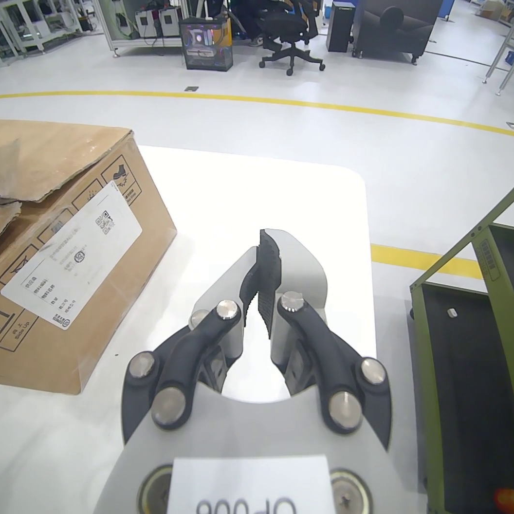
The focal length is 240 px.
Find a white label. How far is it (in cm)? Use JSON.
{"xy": [70, 253], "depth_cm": 20.0}
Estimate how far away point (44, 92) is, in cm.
225.7
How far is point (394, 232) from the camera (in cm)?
112.5
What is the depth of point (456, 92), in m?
2.08
